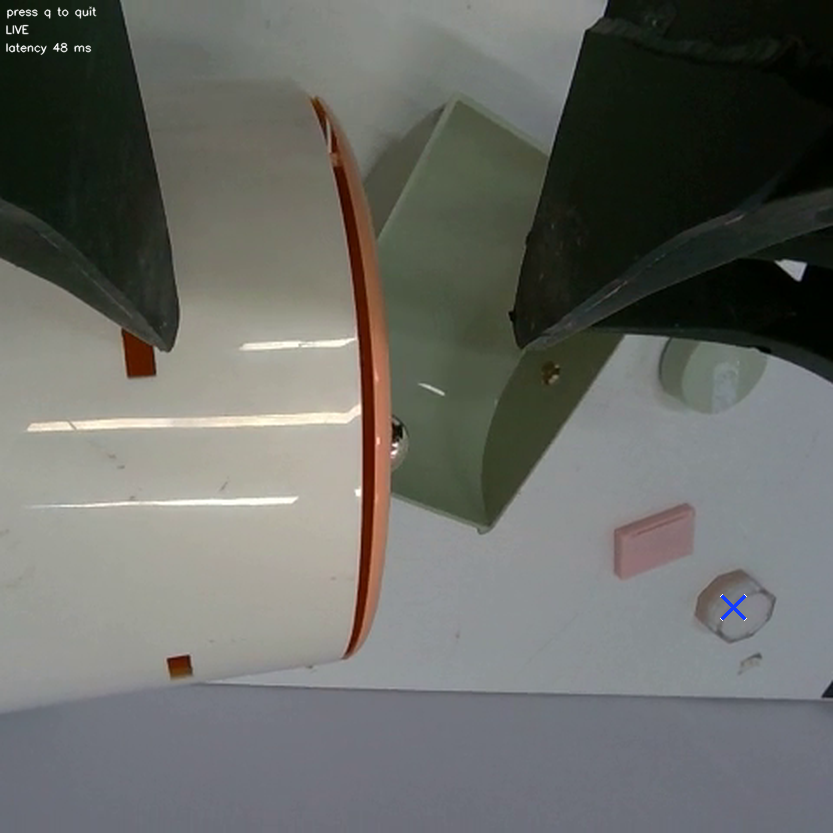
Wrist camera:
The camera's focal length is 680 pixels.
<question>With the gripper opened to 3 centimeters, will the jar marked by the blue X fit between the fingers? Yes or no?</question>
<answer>no</answer>
